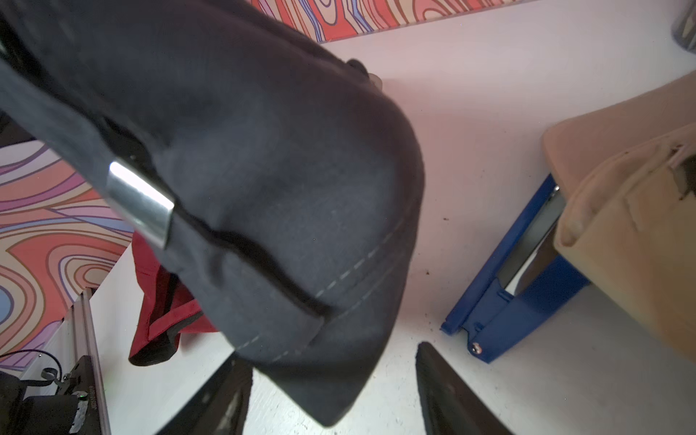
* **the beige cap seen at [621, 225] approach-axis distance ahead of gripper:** 35 mm.
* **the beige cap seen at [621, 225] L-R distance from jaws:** 128 mm to the right.
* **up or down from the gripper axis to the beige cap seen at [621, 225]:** Up.
